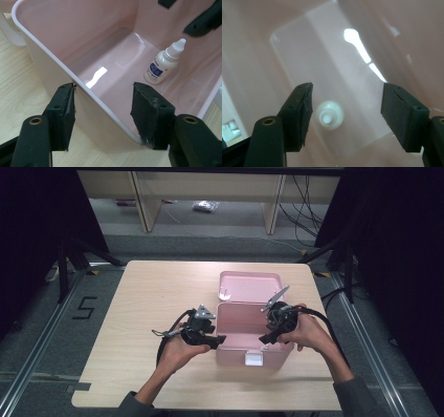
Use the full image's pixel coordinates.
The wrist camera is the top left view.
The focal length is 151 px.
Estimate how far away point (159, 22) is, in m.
0.255
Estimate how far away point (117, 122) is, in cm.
7.8
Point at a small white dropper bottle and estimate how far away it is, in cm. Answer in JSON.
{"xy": [162, 63], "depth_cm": 21.0}
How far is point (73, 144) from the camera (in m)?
0.194
